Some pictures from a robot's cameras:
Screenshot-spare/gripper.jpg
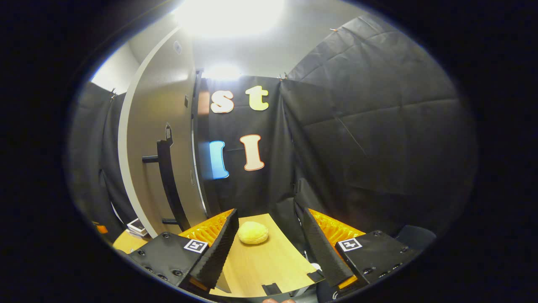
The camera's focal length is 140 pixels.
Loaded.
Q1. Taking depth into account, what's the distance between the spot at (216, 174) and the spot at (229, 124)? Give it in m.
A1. Approx. 0.435 meters

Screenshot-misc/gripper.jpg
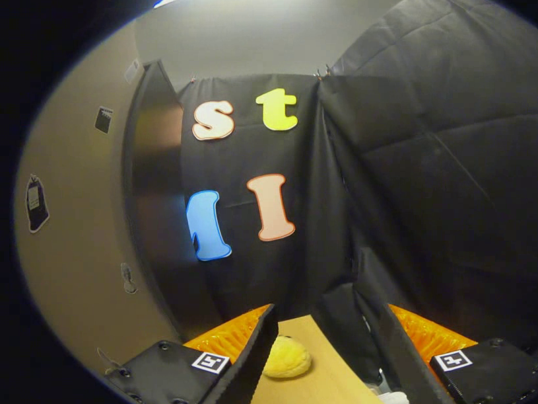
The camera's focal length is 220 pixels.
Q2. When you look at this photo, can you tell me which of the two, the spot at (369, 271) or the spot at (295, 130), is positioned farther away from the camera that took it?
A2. The spot at (295, 130)

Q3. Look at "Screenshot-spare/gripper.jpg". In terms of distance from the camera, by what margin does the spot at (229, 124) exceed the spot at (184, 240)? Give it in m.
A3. Approx. 0.903 meters

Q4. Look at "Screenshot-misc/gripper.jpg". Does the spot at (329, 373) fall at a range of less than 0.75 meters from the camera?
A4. Yes

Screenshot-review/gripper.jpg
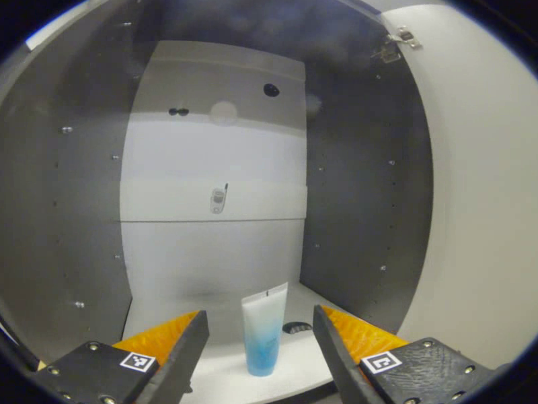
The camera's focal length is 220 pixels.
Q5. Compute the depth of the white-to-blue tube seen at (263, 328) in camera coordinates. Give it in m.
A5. Approx. 0.157 meters

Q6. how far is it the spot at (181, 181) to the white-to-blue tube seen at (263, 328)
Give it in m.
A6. Approx. 0.296 meters

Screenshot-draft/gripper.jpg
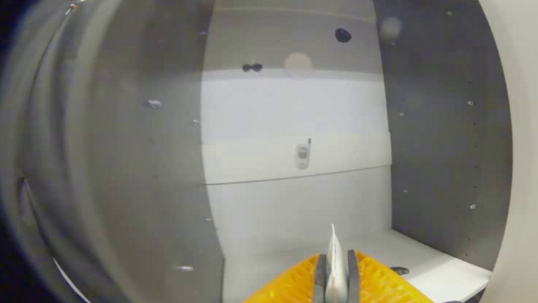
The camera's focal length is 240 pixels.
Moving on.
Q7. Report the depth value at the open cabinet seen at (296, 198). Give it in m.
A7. Approx. 0.417 meters

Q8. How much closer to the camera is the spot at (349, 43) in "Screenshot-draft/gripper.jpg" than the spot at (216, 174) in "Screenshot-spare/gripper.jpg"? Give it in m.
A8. 0.429 meters

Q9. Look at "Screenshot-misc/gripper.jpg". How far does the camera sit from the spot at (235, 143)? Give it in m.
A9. Approx. 0.892 meters

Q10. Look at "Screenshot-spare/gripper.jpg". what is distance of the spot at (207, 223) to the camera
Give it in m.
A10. Approx. 0.102 meters

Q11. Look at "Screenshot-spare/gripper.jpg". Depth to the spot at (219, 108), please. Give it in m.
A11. Approx. 0.932 meters

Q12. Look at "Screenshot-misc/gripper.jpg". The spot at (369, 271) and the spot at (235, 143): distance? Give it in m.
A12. Approx. 0.824 meters

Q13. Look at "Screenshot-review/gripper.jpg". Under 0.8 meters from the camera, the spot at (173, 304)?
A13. Yes

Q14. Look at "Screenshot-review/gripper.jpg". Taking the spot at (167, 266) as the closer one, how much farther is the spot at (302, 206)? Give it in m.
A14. Approx. 0.116 meters

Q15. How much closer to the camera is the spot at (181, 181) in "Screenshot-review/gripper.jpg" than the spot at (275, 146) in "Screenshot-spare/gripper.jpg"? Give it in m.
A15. 0.719 meters

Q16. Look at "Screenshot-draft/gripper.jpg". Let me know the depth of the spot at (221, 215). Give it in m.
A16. Approx. 0.403 meters

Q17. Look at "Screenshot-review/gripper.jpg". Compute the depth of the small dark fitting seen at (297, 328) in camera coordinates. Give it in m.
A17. Approx. 0.284 meters

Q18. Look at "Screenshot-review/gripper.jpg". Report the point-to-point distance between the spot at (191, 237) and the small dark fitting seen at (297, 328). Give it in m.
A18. Approx. 0.253 meters

